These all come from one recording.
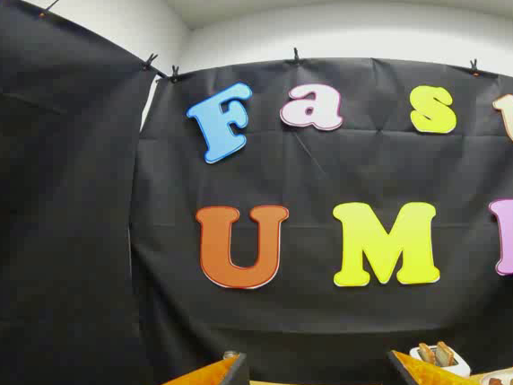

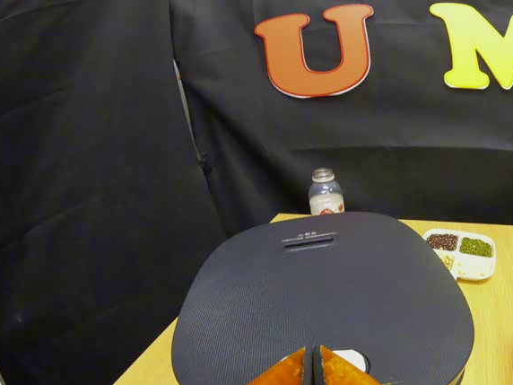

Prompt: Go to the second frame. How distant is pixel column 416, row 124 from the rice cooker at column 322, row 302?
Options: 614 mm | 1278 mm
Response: 614 mm

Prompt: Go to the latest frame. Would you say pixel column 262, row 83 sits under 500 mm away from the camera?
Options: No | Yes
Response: No

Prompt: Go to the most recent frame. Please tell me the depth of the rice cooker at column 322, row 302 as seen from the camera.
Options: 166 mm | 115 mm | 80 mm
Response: 166 mm

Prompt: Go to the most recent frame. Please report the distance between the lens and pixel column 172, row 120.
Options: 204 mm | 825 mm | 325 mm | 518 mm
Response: 825 mm

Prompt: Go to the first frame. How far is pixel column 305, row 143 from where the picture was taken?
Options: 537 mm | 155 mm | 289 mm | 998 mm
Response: 998 mm

